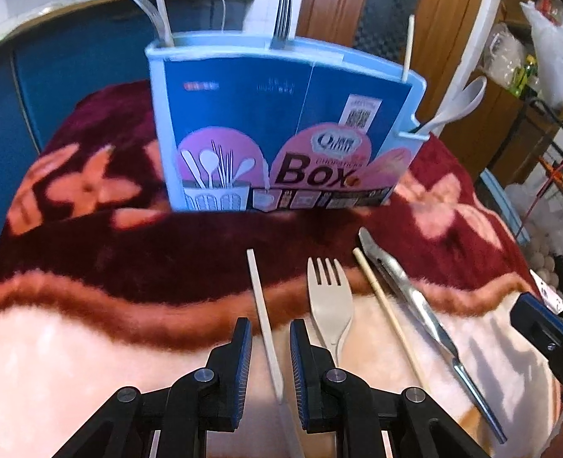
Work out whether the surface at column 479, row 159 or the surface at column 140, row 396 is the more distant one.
The surface at column 479, row 159
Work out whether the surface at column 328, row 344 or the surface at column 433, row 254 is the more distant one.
The surface at column 433, row 254
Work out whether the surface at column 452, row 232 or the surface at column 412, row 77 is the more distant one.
The surface at column 452, row 232
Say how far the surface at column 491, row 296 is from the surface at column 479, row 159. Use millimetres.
About 950 millimetres
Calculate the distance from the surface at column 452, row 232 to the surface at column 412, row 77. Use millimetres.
About 144 millimetres
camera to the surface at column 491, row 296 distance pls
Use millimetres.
About 168 millimetres
